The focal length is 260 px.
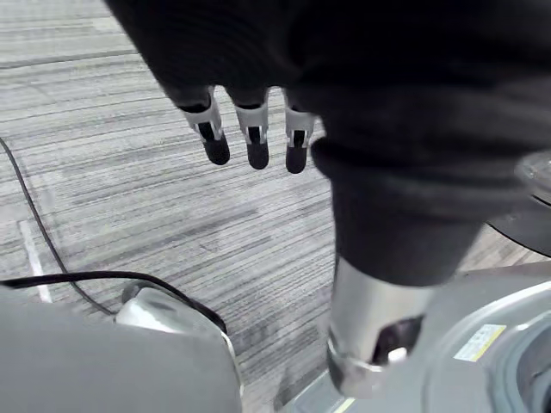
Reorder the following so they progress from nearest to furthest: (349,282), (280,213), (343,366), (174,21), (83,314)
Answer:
(174,21) < (349,282) < (343,366) < (83,314) < (280,213)

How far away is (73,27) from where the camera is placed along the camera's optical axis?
0.553 m

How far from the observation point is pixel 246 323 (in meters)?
0.491

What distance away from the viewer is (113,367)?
0.159 meters

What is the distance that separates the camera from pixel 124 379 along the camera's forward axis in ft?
0.532

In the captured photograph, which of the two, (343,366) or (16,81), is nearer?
(343,366)

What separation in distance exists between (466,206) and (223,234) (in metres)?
0.495

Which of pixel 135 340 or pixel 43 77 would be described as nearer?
pixel 135 340

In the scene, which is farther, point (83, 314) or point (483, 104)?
point (83, 314)

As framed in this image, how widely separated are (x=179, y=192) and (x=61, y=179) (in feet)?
0.642

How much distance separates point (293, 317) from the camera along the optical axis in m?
0.525

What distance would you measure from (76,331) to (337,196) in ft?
0.572

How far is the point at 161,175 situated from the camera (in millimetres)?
527

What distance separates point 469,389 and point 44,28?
0.959 metres

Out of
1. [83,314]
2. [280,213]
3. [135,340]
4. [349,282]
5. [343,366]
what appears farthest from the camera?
[280,213]

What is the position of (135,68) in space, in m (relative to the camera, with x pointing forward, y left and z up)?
(0.578, 0.323, 0.326)

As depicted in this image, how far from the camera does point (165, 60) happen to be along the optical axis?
2.37 inches

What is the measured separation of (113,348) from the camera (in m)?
0.168

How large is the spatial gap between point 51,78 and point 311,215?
23.60 inches

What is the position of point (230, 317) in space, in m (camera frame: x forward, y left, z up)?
(0.484, 0.095, -0.191)

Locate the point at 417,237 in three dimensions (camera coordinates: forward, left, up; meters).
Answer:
(0.077, -0.041, -0.006)

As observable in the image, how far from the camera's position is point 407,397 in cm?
33.7

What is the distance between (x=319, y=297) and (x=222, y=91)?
0.538m
